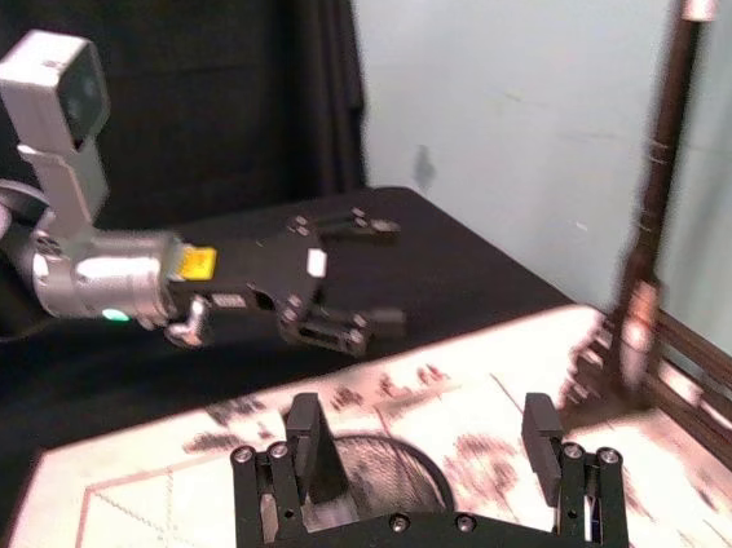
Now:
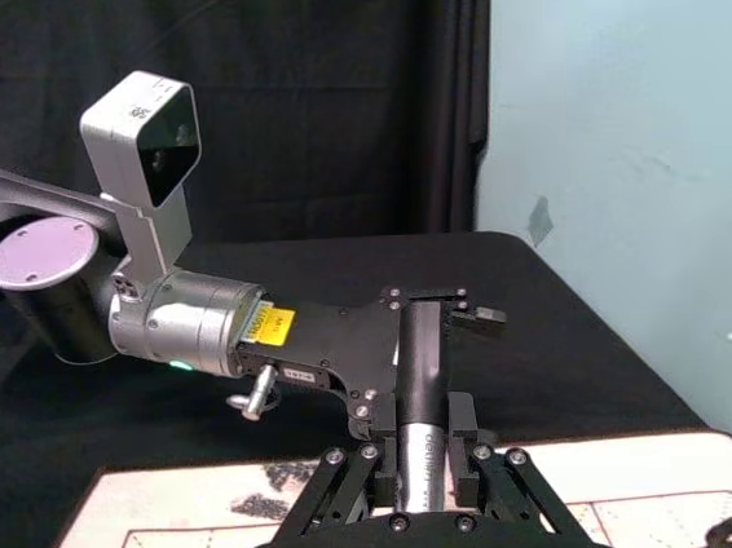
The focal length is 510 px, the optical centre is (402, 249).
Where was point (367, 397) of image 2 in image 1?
[292, 302]
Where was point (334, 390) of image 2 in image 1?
[262, 310]
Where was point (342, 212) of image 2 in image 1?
[236, 192]
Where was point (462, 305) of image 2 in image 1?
[361, 223]
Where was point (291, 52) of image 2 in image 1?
[157, 35]
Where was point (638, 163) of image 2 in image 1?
[496, 100]
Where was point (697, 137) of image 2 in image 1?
[537, 69]
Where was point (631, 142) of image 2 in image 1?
[488, 83]
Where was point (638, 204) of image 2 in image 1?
[501, 136]
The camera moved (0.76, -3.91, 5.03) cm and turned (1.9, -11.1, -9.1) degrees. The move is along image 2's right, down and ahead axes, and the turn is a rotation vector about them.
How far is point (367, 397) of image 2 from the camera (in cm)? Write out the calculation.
Match in image 1: (292, 302)
Lens distortion: small
Without the rotation = (292, 302) rotated by (-1.9, 11.1, 9.1) degrees = (384, 308)
Parallax in y = 308 - 397 = -89 px
Pixels from centre = 308 - 249 = 59 px
Depth = (focal length * move down - pixels from centre * move ahead) / parallax = (510 * (-3.91) - 59 * 5.03) / (-89) = (-1994.1 - 296.77) / (-89) = -2290.87 / (-89) = 25.7 cm
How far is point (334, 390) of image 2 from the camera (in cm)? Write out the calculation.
Match in image 1: (262, 310)
Lens distortion: small
Without the rotation = (262, 310) rotated by (-1.9, 11.1, 9.1) degrees = (355, 310)
Parallax in y = 310 - 390 = -80 px
Pixels from centre = 310 - 249 = 61 px
Depth = (focal length * move down - pixels from centre * move ahead) / parallax = (510 * (-3.91) - 61 * 5.03) / (-80) = (-1994.1 - 306.83) / (-80) = -2300.93 / (-80) = 28.8 cm
